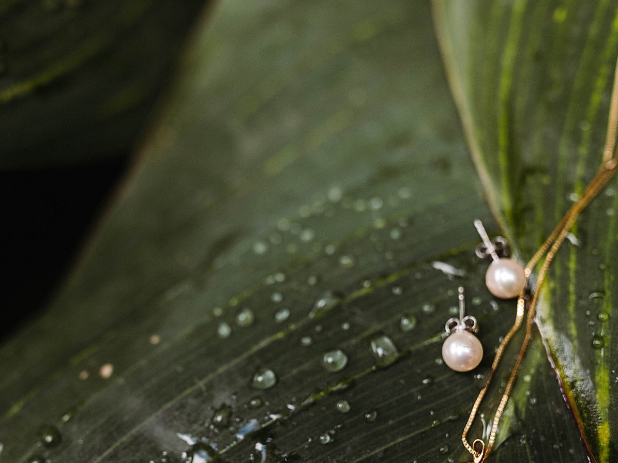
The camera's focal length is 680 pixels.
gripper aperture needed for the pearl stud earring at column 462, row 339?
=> Something like 0.006 m.
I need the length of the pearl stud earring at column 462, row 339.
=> 0.014 m end to end.
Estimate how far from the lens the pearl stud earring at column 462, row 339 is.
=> The depth is 0.113 m.
